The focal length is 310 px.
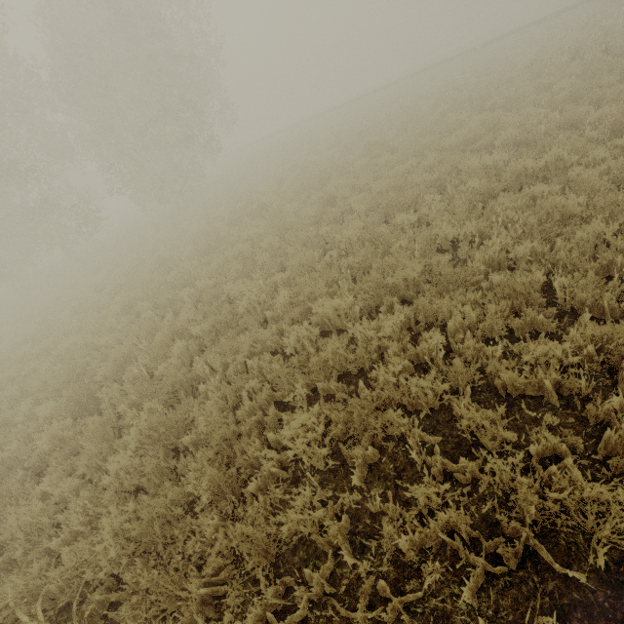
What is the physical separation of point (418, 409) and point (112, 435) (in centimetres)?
487

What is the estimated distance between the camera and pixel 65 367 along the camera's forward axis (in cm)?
771

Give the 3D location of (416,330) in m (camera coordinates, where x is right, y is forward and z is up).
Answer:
(1.64, 4.89, -0.28)

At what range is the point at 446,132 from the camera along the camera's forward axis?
12289 mm

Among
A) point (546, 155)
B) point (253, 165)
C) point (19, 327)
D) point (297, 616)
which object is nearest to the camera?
point (297, 616)

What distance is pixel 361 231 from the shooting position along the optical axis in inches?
295

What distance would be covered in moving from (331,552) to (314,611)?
0.47 meters

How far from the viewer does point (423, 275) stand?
17.8 ft

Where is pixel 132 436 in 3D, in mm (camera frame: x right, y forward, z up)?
(-2734, 4742, -1889)

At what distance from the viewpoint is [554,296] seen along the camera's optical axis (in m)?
4.38

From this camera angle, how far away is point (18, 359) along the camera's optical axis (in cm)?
952

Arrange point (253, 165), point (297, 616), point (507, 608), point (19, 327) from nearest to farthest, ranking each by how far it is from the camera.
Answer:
point (507, 608) → point (297, 616) → point (19, 327) → point (253, 165)

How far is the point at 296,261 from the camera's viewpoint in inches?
283

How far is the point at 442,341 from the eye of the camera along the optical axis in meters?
4.18

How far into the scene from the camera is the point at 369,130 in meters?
18.6

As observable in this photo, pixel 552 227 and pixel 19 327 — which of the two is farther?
pixel 19 327

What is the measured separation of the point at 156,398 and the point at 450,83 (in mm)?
23377

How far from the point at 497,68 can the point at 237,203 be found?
16.6m

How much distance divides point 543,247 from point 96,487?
7805 mm

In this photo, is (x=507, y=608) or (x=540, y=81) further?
(x=540, y=81)

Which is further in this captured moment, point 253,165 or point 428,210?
point 253,165

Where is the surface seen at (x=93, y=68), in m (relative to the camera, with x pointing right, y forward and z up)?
(-11.83, 16.86, 13.15)

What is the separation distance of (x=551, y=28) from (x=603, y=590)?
3141 centimetres
